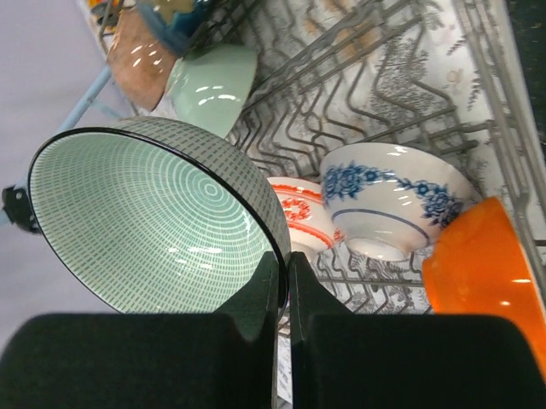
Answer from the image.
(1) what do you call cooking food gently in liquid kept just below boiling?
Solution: simmering
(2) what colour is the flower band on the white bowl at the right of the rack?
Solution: blue
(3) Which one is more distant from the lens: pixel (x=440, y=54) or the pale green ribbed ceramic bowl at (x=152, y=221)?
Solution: pixel (x=440, y=54)
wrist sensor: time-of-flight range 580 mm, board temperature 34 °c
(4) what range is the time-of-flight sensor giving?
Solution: the time-of-flight sensor reads 580 mm.
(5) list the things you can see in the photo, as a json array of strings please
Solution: ["pale green bowl with a checked outside", "white bowl with blue flowers", "white bowl with red pattern", "plain pale green bowl", "pinkish-brown bowl", "orange rounded object", "dark blue object", "metal wire dish rack", "black gripper"]
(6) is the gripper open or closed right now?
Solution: it's closed, pinching the rim of a bowl.
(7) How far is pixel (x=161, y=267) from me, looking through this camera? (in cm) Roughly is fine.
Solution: 19 cm
